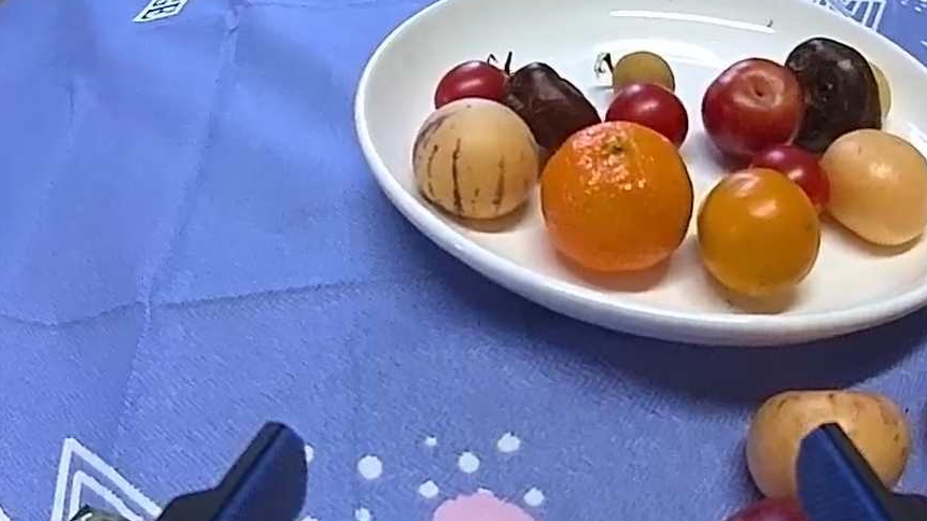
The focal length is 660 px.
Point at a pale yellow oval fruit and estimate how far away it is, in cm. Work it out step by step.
Position in the image: (474, 151)
Endpoints: (475, 99), (475, 220)
Size in pixels = 220 - 99 = 121 px
True size ≈ 3.9 cm
Depth = focal length * true size / size in pixels = 660 * 3.9 / 121 = 21.3 cm
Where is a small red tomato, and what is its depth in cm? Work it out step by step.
Position in the image: (654, 107)
Endpoints: (614, 96), (689, 123)
Size in pixels = sqrt((689 - 614)^2 + (123 - 96)^2) = 80 px
True size ≈ 3.0 cm
Depth = focal length * true size / size in pixels = 660 * 3.0 / 80 = 24.8 cm
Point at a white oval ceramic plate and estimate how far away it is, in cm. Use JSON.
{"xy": [563, 19], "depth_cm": 32.3}
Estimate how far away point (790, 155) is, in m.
0.215
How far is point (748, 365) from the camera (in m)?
0.190
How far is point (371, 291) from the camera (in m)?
0.208
